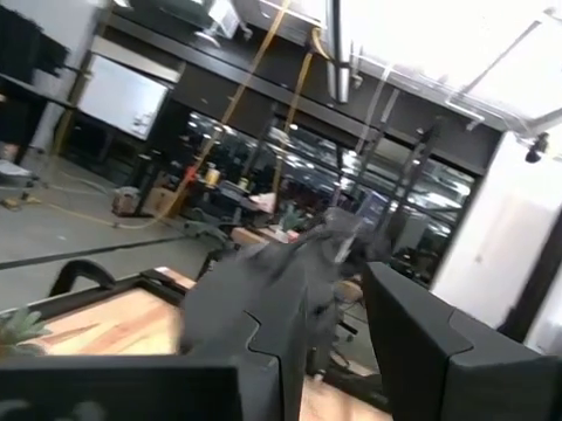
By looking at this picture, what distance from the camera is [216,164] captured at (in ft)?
15.65

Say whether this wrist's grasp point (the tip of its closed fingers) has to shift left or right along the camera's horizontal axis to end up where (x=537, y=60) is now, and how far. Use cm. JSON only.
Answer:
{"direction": "right", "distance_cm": 223.4}

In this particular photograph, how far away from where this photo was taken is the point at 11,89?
3.56 m

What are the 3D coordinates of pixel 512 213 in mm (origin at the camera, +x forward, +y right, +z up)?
(4308, 2730, -34)

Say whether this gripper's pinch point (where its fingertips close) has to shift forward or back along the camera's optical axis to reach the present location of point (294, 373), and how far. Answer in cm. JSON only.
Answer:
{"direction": "back", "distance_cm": 4.2}

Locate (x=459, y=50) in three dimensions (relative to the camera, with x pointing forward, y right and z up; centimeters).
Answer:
(355.8, 172.3, 154.2)

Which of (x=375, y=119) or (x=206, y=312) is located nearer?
(x=206, y=312)

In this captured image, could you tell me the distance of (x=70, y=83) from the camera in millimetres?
4615

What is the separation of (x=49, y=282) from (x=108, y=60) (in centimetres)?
325.1

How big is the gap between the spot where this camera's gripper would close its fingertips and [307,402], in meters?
0.62

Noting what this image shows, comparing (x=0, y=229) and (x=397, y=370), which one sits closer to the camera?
(x=397, y=370)

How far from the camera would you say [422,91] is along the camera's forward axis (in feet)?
14.65

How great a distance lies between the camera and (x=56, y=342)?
20.62 inches

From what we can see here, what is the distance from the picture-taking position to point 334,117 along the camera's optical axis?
469.1cm

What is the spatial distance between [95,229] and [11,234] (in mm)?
897

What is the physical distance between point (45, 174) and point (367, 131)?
12.580ft

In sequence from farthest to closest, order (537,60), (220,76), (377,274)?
(220,76) → (537,60) → (377,274)

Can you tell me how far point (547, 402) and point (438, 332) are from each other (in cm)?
2.8

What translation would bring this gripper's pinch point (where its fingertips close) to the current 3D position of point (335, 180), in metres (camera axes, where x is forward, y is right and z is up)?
(4.593, 0.667, 0.391)

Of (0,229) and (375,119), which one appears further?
(375,119)

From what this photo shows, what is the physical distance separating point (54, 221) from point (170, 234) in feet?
4.78

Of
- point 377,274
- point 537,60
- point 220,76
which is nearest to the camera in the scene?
point 377,274

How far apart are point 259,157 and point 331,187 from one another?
3.219 feet

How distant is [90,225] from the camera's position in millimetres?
3708

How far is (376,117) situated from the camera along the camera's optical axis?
15.251 ft

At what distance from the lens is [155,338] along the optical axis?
0.65m

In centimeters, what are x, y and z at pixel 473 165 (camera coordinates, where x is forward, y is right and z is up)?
(450.3, 235.7, 55.2)
